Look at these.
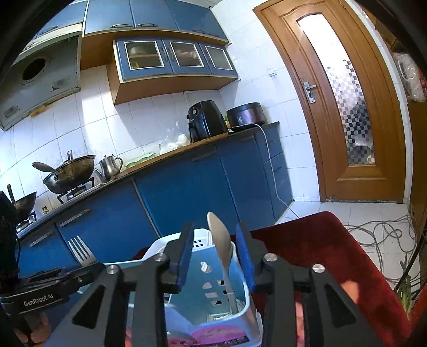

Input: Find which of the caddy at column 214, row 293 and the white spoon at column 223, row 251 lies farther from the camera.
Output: the caddy
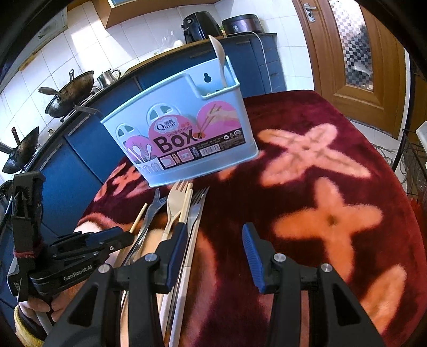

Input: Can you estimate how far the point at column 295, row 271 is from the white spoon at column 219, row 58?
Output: 220 mm
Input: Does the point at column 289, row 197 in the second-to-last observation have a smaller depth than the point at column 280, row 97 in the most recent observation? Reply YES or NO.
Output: NO
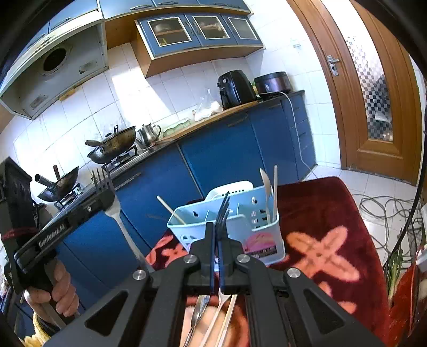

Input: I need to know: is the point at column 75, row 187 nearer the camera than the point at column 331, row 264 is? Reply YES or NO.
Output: NO
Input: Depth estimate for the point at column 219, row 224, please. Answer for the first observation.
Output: 124 mm
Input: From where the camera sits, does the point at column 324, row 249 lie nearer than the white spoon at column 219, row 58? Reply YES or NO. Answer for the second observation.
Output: YES
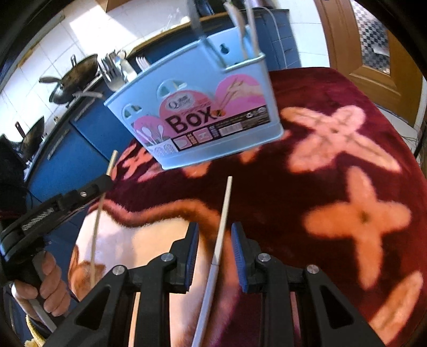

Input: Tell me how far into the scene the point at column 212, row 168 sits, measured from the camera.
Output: 198 mm
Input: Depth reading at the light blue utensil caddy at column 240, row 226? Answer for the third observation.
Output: 242 mm
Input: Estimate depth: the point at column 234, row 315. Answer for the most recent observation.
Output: 95 mm
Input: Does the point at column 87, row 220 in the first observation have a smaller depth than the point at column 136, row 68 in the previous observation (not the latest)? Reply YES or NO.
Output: YES
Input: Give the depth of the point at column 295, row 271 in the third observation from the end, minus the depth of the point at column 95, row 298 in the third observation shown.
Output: -535 mm
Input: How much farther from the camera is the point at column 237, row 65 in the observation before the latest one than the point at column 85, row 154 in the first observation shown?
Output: 520 mm
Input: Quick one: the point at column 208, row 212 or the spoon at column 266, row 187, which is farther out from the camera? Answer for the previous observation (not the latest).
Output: the point at column 208, row 212
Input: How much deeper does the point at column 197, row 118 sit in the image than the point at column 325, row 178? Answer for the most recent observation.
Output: 41 mm
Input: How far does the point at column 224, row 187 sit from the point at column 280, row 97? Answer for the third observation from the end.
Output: 305 mm
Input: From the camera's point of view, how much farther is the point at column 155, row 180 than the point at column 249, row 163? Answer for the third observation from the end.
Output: 41 mm
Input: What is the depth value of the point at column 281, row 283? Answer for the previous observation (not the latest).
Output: 64 mm
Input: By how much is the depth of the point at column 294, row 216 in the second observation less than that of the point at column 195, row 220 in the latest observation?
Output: 25 mm
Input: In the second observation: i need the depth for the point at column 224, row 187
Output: 194 mm
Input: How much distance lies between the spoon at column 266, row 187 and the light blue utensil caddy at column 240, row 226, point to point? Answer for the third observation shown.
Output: 75 mm
